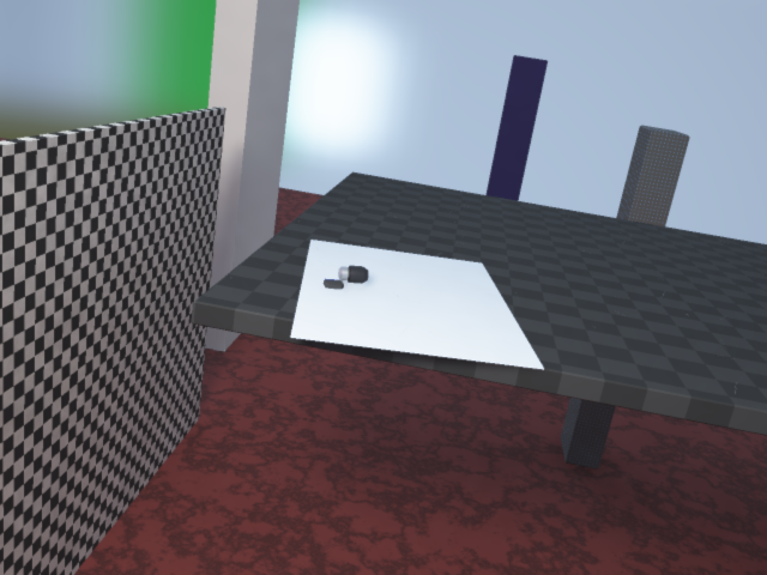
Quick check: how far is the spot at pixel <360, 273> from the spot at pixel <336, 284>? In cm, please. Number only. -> 4.5
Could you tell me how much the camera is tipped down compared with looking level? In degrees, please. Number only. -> 18
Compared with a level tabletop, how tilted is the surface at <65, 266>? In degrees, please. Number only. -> 90
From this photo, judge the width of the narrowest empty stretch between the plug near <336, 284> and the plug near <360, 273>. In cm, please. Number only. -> 0.5
